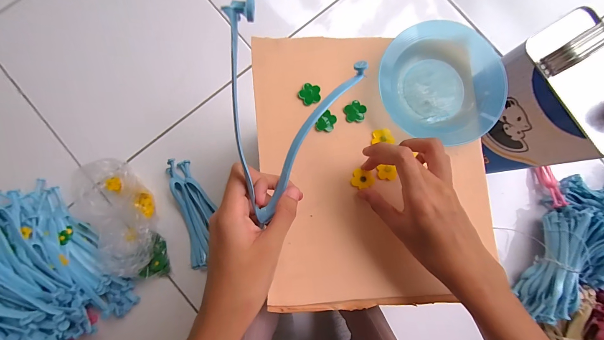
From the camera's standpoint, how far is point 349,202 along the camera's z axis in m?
0.283

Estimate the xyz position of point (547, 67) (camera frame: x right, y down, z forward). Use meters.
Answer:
(0.288, -0.121, 0.319)

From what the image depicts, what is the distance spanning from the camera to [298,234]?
277 millimetres

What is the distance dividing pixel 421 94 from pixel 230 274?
0.258m

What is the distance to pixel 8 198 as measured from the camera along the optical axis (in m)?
0.425

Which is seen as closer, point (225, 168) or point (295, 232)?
point (295, 232)

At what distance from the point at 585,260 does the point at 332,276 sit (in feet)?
1.557

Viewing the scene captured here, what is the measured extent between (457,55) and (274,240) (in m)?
0.276

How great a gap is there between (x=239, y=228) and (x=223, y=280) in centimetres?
3.6

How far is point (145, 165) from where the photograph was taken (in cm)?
49.4

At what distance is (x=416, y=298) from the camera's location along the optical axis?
271 mm

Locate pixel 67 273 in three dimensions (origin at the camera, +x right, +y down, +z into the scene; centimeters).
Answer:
(-36.2, 16.0, 42.1)

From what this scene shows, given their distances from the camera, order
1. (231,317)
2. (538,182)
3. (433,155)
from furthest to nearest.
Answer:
(538,182)
(433,155)
(231,317)

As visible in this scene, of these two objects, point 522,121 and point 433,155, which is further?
point 522,121

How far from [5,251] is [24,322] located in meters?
0.102

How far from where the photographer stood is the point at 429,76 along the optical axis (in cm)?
29.5

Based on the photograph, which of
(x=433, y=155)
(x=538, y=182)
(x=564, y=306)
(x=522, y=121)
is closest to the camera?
(x=433, y=155)

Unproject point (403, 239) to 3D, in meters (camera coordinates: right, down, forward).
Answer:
(0.091, 0.062, 0.242)

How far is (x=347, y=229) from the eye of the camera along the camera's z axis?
28.0 cm

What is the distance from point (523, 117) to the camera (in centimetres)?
36.3

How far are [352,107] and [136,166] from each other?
403mm

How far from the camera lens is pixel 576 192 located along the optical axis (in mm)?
504
